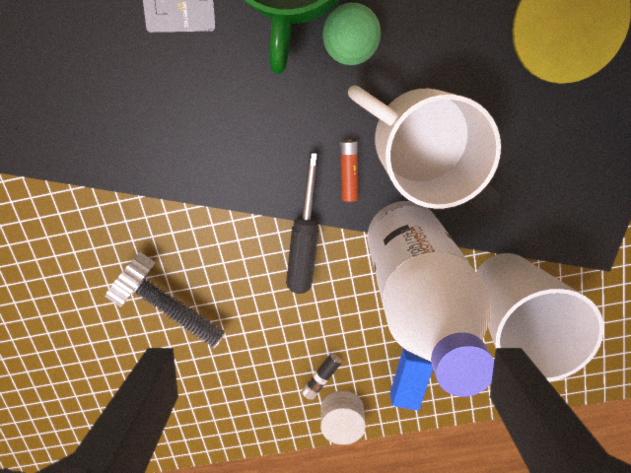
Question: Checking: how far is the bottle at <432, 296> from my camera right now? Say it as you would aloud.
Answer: twenty-eight centimetres

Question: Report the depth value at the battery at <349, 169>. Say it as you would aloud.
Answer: forty-one centimetres

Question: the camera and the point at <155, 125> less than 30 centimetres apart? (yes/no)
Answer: no

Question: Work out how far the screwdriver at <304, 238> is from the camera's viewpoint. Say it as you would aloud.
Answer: forty-two centimetres

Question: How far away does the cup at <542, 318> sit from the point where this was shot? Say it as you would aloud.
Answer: forty-two centimetres

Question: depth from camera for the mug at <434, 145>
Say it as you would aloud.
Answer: forty-one centimetres

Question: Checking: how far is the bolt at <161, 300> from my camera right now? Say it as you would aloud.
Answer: forty-four centimetres

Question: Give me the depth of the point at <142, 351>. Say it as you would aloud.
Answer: forty-nine centimetres

